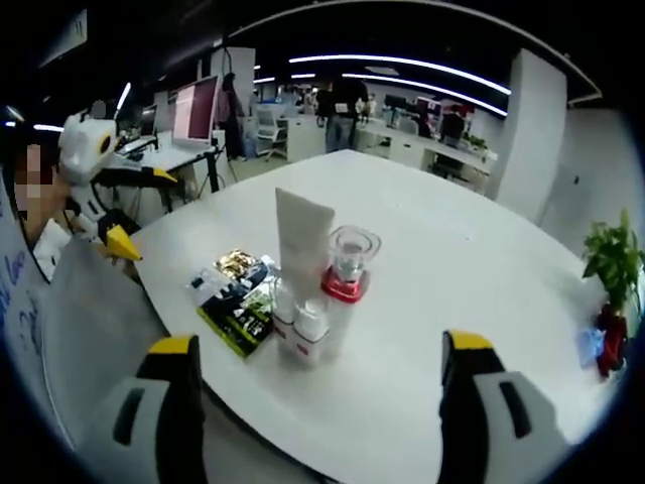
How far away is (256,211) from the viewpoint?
50.7 cm

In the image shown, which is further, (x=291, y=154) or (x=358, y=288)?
(x=291, y=154)

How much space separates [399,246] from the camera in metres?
0.429

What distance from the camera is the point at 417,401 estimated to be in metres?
0.181

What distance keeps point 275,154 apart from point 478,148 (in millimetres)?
4287

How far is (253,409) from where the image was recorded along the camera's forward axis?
0.555 feet

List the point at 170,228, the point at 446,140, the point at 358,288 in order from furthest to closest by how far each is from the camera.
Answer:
the point at 446,140 → the point at 170,228 → the point at 358,288

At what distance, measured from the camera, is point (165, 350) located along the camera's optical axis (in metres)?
0.071

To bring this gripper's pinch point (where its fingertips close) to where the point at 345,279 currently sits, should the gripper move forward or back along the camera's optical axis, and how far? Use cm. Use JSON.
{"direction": "forward", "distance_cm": 4.1}

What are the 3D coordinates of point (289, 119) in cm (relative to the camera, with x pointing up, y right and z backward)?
(178.7, -45.9, -272.9)

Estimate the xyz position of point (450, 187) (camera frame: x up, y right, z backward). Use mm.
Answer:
(252, 605, -832)

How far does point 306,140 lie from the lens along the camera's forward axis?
2.758 meters

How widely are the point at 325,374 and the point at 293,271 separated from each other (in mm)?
135

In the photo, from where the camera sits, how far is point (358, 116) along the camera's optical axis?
7.071 ft

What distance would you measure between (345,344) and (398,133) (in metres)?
3.001

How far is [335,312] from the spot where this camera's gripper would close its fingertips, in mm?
47

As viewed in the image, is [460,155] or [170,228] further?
[460,155]

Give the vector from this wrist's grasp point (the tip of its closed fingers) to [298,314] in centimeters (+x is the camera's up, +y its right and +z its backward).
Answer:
(-0.5, -3.0, -4.0)

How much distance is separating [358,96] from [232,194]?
2174 mm

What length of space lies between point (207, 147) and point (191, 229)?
27.9 centimetres

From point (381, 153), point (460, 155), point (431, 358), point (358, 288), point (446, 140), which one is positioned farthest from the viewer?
point (381, 153)

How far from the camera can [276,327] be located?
20.4 cm

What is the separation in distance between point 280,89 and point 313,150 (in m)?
2.958

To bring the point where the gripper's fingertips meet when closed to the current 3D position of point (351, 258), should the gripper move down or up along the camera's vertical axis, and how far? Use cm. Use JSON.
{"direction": "up", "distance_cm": 4.2}

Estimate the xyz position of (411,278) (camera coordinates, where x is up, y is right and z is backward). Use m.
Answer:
(-0.068, 0.163, -0.353)

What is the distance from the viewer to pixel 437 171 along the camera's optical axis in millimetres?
2704

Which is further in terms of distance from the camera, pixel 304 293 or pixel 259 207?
pixel 259 207
